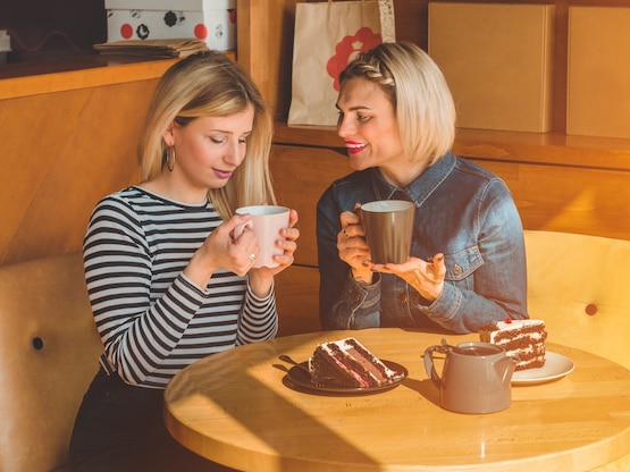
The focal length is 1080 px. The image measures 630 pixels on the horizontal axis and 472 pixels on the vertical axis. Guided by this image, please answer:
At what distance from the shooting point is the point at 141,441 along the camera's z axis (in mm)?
1960

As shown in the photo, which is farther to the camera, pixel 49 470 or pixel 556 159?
pixel 556 159

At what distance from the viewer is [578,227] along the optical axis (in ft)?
9.24

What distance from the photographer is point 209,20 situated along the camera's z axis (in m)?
3.08

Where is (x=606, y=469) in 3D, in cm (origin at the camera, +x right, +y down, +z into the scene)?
(56, 45, 206)

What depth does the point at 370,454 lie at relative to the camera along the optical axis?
4.64ft

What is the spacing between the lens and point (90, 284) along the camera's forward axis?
1.87 metres

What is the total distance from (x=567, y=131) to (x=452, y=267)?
1014mm

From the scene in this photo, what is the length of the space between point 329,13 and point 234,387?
1702 mm

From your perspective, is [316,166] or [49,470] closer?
[49,470]

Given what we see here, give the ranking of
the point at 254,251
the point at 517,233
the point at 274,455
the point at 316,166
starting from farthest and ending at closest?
the point at 316,166, the point at 517,233, the point at 254,251, the point at 274,455

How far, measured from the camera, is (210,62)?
2.07 metres

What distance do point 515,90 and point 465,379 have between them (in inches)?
63.1

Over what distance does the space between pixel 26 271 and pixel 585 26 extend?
1.64 metres

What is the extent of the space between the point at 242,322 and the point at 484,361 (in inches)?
26.6

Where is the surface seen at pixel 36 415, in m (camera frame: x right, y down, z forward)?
(-0.50, 0.32, 1.93)

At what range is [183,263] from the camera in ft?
6.58

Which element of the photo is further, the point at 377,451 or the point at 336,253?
the point at 336,253

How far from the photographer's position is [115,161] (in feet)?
8.88

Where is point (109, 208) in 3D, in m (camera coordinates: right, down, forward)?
(-0.37, -0.05, 1.94)

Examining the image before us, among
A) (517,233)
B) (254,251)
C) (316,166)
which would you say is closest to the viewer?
(254,251)

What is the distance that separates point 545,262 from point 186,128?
2.58 ft

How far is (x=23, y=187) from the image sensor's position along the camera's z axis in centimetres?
235
